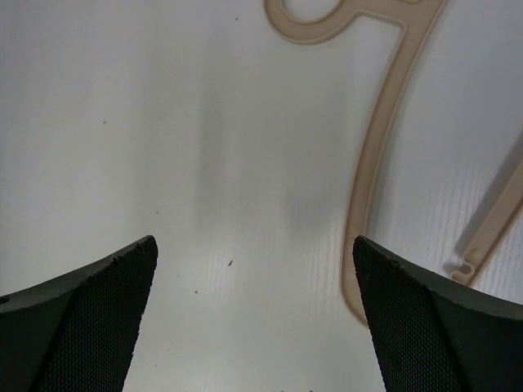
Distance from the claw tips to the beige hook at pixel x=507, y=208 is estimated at 7 inches.
